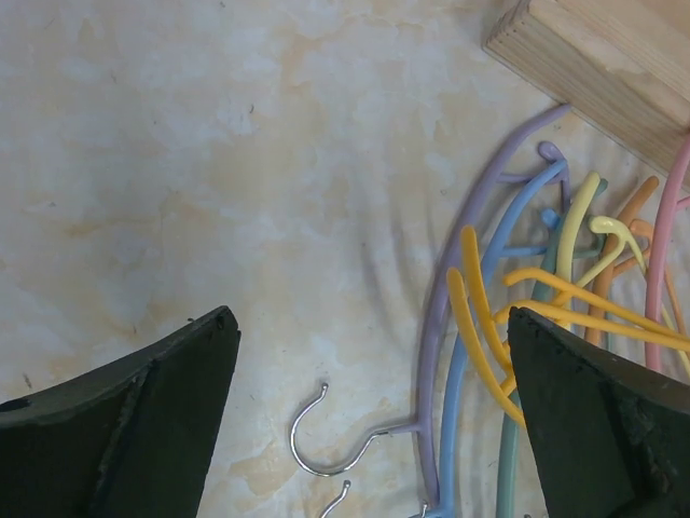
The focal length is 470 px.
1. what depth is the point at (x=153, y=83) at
261 millimetres
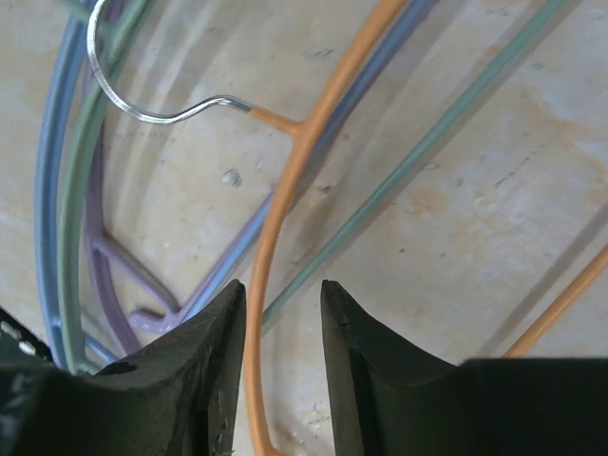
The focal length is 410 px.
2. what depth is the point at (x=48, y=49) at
192 millimetres
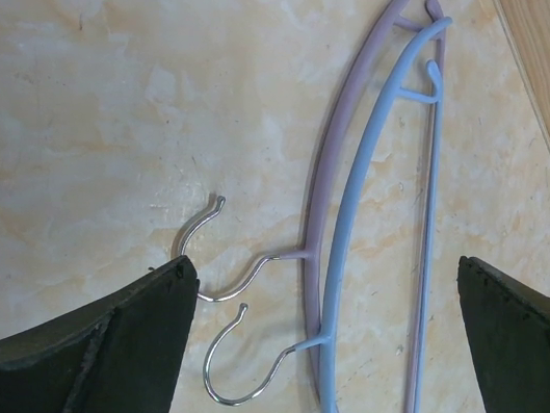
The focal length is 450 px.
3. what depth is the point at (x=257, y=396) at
272 millimetres
